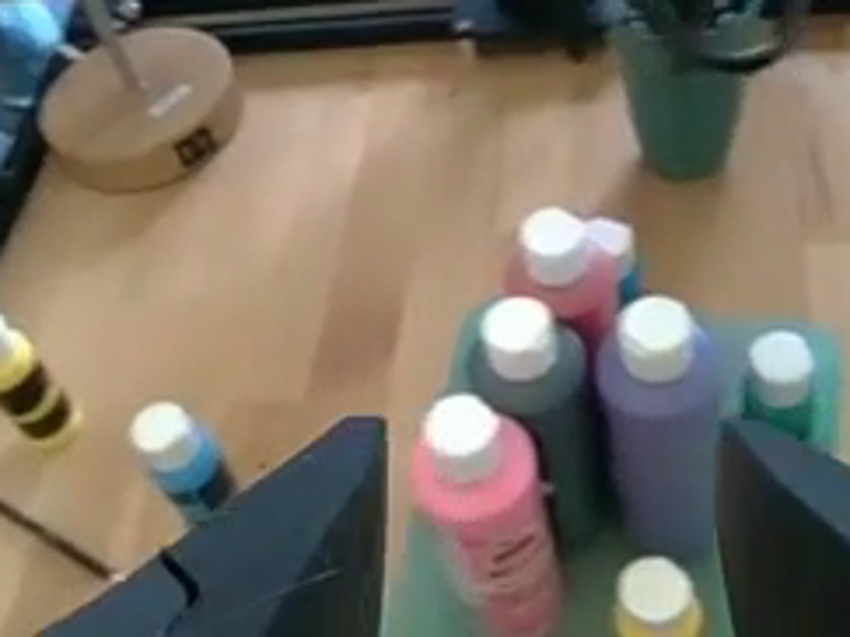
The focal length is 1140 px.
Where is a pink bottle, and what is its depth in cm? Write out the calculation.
Pixel: (477, 484)
Edges: (440, 532), (542, 510)
Apparent span = sqrt((542 - 440)^2 + (532 - 510)^2) = 104 px
Physical span: about 4.2 cm
Depth = focal length * physical span / apparent span = 1140 * 4.2 / 104 = 46.0 cm
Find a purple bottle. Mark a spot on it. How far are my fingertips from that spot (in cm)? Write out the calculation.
Where the fingertips would meet: pixel (549, 468), depth: about 11.0 cm
Purple bottle: pixel (662, 397), depth: about 44.4 cm
Ahead = object depth - fingertip depth = 44.4 - 11.0 = 33.4 cm
Right of the fingertips: about 7.6 cm
Down from the fingertips: about 3.1 cm
Total distance = sqrt(ahead^2 + right^2 + down^2) = sqrt(33.4^2 + 7.6^2 + 3.1^2) = 34.4 cm
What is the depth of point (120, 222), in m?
0.767
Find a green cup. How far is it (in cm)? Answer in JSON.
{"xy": [687, 99], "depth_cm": 64.6}
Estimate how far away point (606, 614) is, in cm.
53.7
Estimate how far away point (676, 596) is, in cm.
43.4
